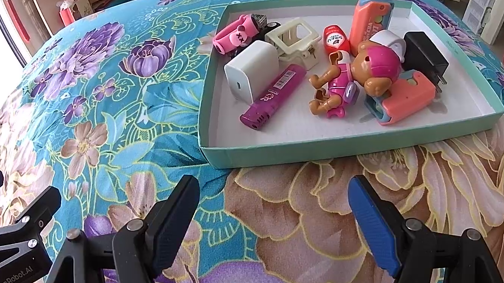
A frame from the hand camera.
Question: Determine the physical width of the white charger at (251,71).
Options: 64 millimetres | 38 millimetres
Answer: 38 millimetres

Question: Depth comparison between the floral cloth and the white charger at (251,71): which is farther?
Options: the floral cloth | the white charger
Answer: the white charger

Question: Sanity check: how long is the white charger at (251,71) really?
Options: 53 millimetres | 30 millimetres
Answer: 53 millimetres

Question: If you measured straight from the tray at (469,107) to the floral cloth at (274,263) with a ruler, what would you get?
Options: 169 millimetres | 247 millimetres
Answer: 247 millimetres

